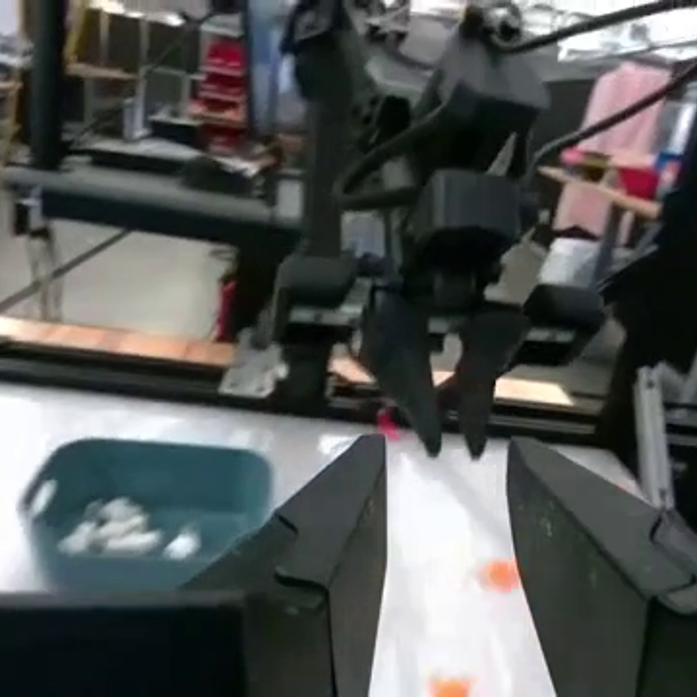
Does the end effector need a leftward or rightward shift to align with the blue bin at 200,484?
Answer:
left
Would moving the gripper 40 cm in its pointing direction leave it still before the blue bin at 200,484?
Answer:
no
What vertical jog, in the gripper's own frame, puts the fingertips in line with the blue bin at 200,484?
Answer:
20.2 cm down
